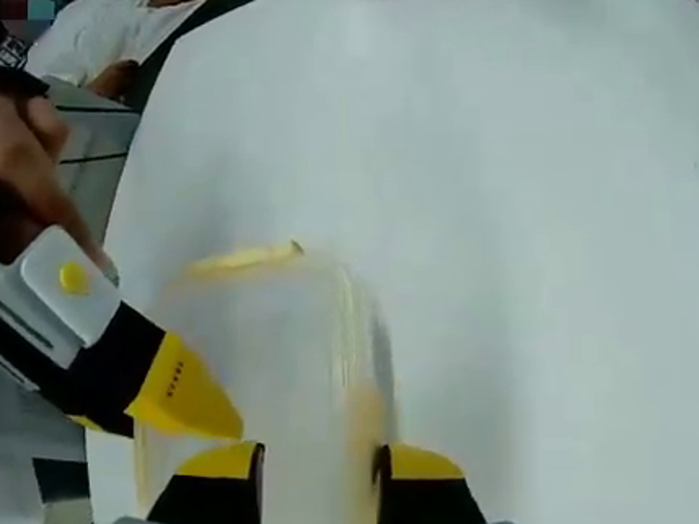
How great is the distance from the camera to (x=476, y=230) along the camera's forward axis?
20.2cm

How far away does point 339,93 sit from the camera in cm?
27.3

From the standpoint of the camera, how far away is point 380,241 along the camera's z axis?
21.6 cm

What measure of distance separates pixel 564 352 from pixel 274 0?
546 millimetres

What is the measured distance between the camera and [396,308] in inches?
7.79

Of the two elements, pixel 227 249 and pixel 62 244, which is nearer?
pixel 62 244

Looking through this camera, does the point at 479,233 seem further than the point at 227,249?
No

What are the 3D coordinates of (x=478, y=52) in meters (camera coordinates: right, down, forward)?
(0.122, -0.192, 0.257)

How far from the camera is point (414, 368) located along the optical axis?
0.601ft

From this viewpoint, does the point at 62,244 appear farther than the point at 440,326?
No

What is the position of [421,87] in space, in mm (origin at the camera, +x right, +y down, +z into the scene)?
(62, -145, 255)

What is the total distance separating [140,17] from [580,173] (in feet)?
3.511

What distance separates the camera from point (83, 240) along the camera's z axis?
85 millimetres

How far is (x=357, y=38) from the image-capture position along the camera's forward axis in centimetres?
30.2

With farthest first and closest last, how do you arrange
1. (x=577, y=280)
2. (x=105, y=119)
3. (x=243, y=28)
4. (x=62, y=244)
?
(x=243, y=28) > (x=105, y=119) > (x=577, y=280) > (x=62, y=244)

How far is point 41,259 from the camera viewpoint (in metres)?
0.059

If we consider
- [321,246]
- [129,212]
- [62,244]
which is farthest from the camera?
[129,212]

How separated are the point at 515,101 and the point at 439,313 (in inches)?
7.13

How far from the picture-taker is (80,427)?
0.225 metres

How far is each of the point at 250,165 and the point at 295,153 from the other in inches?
1.61

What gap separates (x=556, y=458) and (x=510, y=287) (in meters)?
0.105

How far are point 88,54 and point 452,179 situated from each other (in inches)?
42.92

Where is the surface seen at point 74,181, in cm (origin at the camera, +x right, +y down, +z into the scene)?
(-31.0, -9.8, 29.1)
